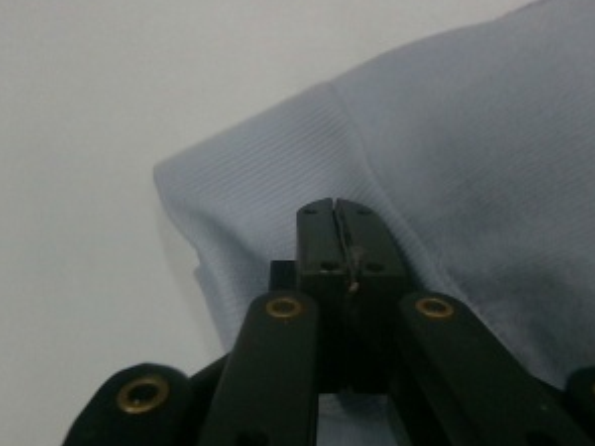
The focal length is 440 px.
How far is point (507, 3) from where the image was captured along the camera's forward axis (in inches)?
6.09

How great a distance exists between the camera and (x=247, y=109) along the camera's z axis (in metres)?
0.149

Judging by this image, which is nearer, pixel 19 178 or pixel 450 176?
pixel 450 176

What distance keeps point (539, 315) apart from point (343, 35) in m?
0.113

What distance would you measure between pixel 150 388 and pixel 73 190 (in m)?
0.106

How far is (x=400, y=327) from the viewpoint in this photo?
72mm

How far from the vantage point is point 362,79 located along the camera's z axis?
124 mm

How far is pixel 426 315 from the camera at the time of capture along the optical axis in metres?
0.072

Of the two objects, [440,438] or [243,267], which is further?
[243,267]

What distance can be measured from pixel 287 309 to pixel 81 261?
8.9cm

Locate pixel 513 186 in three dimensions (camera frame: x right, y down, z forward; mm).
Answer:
(47, -8, 97)

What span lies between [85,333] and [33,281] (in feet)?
0.085

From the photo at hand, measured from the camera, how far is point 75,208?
0.467 feet

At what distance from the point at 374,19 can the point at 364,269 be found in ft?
0.376

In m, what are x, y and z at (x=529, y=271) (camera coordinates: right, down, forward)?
(0.050, 0.010, 0.094)

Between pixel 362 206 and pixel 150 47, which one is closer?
pixel 362 206

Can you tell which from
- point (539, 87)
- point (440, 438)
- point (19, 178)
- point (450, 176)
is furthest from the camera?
point (19, 178)

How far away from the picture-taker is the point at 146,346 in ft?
0.408

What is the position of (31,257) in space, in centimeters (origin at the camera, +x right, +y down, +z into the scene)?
(-8.5, 1.1, 13.8)

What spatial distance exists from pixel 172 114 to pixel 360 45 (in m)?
0.070

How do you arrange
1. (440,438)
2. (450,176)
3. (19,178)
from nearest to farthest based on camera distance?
1. (440,438)
2. (450,176)
3. (19,178)

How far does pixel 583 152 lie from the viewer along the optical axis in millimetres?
96

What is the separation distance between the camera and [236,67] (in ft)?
0.511
